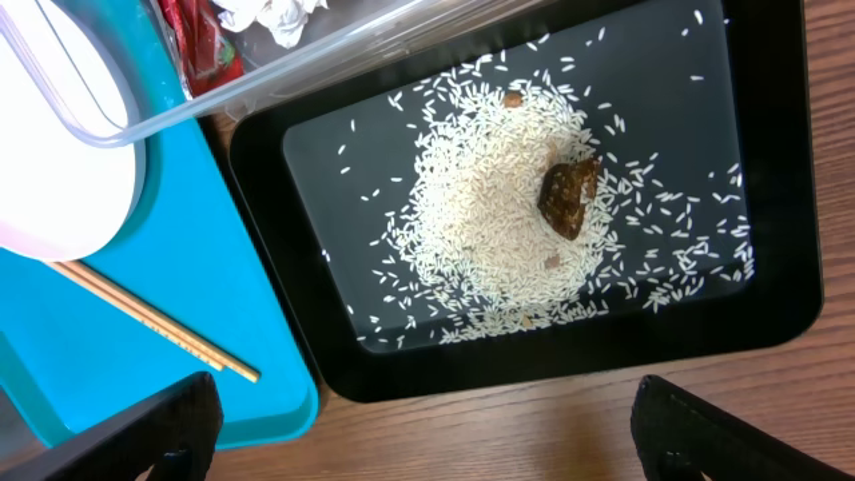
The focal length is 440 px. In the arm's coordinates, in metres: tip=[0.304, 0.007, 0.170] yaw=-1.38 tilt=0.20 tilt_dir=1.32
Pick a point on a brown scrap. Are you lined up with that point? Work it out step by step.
Brown scrap: at (571, 178)
Spot straight below the gripper: (476, 201)
Error right in the image ≈ 0.048 m
Error up in the image ≈ 0.021 m
Image right, in the arm's axes = (cos(yaw), sin(yaw)) = (cos(-1.38), sin(-1.38)) = (0.190, -0.982)
Image up, in the arm's axes = (-sin(yaw), cos(yaw)) = (0.982, 0.190)
Move = error right × image right + error up × image up = 0.048 × (0.190, -0.982) + 0.021 × (0.982, 0.190) = (0.030, -0.043) m
Goal = tip + move = (0.304, 0.007) + (0.030, -0.043) = (0.334, -0.036) m
Length of the move = √(0.030² + (-0.043)²) = 0.052 m
Lined up (within 0.02 m)? 0.052 ≥ 0.02, so no
